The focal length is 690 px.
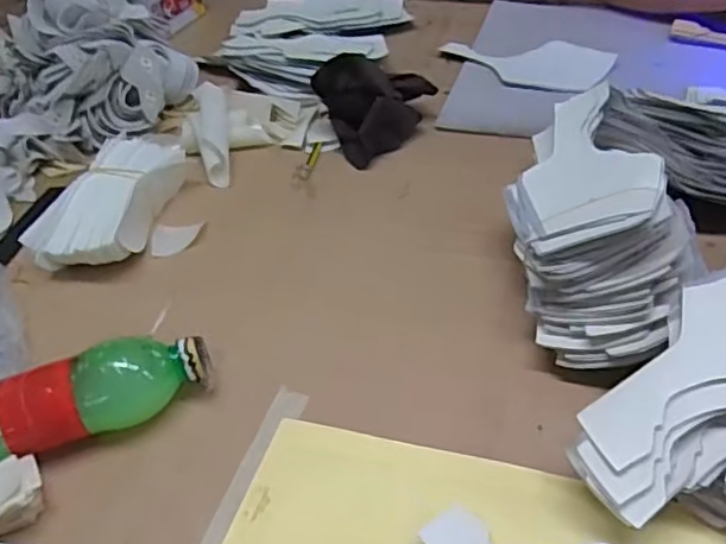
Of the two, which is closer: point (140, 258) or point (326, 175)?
point (140, 258)

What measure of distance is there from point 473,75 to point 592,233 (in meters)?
0.380

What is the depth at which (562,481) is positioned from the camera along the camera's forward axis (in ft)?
1.339

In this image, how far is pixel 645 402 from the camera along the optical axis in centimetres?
37.1

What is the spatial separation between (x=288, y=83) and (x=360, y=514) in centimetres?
48.6

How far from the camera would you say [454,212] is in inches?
24.35

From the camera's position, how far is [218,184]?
2.178 feet

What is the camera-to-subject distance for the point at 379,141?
0.667m

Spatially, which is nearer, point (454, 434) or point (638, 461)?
point (638, 461)

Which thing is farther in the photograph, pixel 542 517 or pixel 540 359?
pixel 540 359

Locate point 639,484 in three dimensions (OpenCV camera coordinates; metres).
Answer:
(0.146, 0.111, 0.362)

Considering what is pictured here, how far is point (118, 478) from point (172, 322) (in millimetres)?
132

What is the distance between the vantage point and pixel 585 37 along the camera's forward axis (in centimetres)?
78.7

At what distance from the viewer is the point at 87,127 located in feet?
2.288

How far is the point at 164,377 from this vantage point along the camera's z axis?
0.475m

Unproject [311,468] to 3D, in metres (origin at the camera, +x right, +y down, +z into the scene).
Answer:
(-0.032, 0.125, 0.442)

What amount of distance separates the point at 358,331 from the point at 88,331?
0.696 ft

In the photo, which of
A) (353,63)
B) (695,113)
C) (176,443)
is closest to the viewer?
(176,443)

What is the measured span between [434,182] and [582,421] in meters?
0.324

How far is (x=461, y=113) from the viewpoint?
714 mm

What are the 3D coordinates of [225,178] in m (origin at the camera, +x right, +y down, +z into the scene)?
(-0.132, -0.089, 0.666)

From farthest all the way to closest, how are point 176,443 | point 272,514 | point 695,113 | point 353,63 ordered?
point 353,63 → point 695,113 → point 176,443 → point 272,514

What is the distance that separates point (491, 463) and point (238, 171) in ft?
1.259
